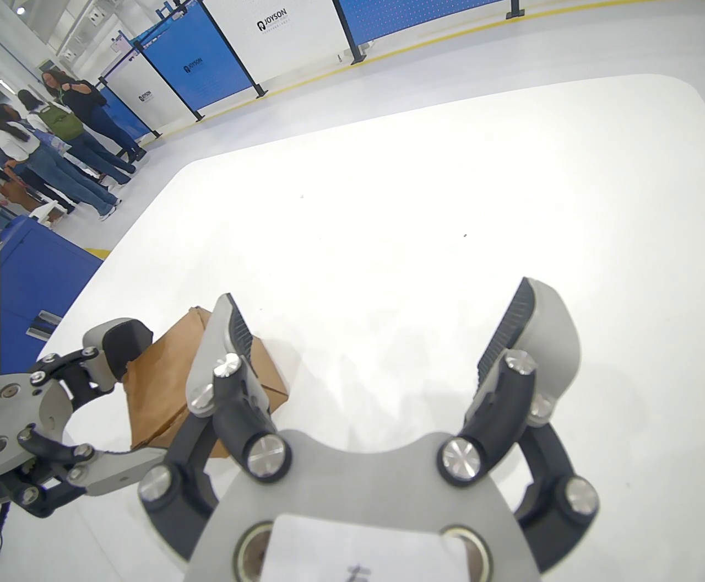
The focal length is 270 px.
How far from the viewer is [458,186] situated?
0.958 feet

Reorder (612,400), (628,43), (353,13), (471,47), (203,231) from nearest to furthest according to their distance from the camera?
(612,400) → (203,231) → (628,43) → (471,47) → (353,13)

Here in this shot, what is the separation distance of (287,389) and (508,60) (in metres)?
2.458

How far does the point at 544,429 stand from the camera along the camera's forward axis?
0.250ft

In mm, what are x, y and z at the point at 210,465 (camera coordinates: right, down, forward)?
(-131, 162, 218)

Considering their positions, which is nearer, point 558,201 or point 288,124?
point 558,201

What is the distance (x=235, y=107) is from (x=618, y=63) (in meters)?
4.352

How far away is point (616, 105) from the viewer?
0.879 feet

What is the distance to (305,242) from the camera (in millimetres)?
338

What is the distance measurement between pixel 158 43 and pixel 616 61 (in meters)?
5.053

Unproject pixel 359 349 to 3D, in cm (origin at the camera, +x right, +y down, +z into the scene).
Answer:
(0.0, 6.1, 23.1)

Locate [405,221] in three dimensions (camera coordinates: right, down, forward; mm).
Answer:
(51, -64, 294)

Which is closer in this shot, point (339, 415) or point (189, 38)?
point (339, 415)

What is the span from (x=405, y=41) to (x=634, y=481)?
362.9 cm

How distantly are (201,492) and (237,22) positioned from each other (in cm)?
439.3

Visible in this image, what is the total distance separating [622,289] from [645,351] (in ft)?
0.148

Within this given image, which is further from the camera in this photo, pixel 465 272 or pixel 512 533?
pixel 465 272

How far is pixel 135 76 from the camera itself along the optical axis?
3710 millimetres

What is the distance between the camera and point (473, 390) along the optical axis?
0.183m

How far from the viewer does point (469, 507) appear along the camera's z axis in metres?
0.049

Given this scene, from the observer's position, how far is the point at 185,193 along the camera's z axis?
598 millimetres

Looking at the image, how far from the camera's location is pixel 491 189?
27.3 cm

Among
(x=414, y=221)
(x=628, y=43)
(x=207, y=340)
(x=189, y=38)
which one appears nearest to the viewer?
(x=207, y=340)
